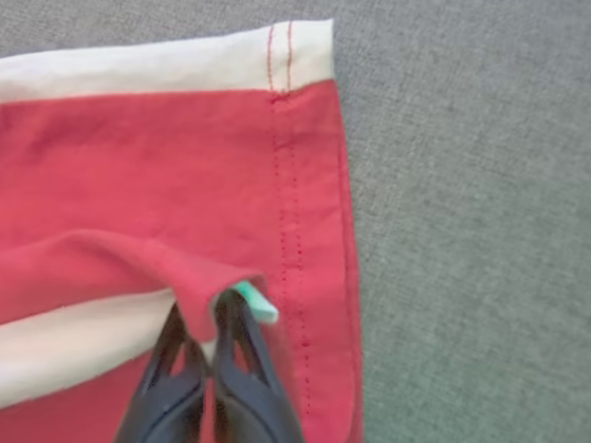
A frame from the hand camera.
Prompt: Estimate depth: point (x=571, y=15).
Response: 191 mm

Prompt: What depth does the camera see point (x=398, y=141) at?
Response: 183 mm

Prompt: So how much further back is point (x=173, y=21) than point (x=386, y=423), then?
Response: 42 mm

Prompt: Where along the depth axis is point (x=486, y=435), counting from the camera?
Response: 156 mm

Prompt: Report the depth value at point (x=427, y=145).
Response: 182 mm

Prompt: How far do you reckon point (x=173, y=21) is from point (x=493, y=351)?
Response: 159 mm

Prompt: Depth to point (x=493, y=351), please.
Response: 162 mm

